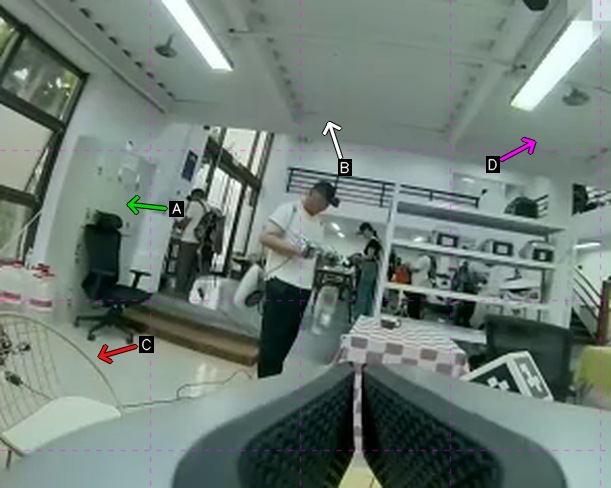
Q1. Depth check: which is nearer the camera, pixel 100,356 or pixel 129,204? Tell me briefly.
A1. Going with pixel 100,356.

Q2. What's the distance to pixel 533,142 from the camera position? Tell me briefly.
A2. Approximately 10.5 ft.

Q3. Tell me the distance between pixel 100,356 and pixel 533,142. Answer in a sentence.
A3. My estimate is 17.1 ft.

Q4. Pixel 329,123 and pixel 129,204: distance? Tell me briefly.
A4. About 9.0 ft.

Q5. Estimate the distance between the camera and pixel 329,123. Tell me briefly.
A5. Looks like 13.2 ft.

